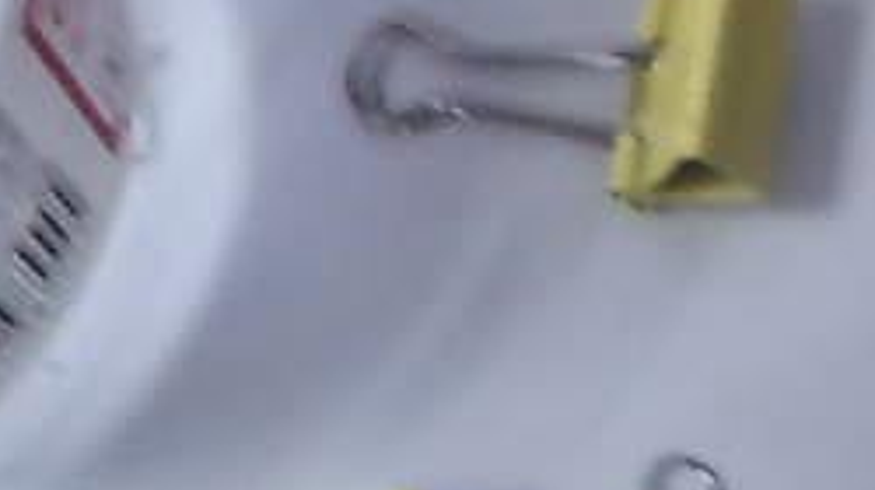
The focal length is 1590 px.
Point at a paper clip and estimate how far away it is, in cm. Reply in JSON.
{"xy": [691, 138], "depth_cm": 16.3}
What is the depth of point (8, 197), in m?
0.155
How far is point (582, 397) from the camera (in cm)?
17.1
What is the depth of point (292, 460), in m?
0.176
